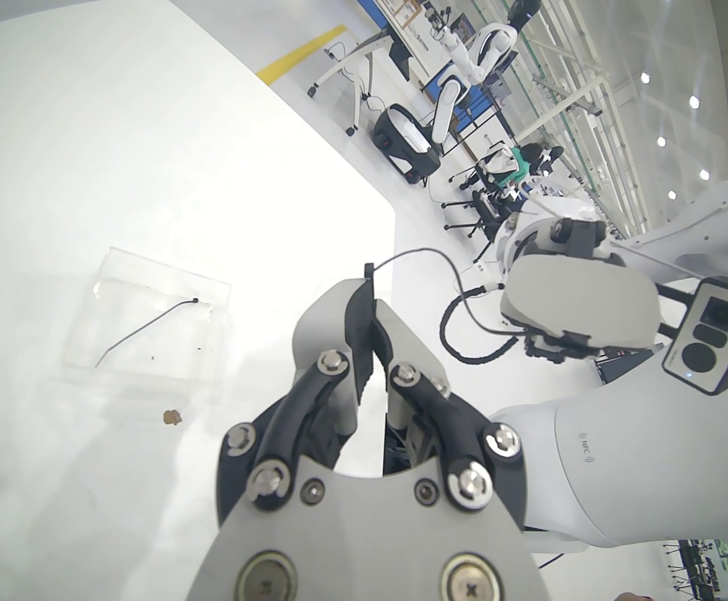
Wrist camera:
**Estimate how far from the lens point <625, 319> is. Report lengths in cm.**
9.8

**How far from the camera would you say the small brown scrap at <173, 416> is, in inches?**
8.5

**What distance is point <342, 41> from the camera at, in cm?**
322.7

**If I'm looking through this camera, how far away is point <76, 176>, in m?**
0.229

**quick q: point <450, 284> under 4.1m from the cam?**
yes

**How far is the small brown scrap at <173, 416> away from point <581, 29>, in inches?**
263.9

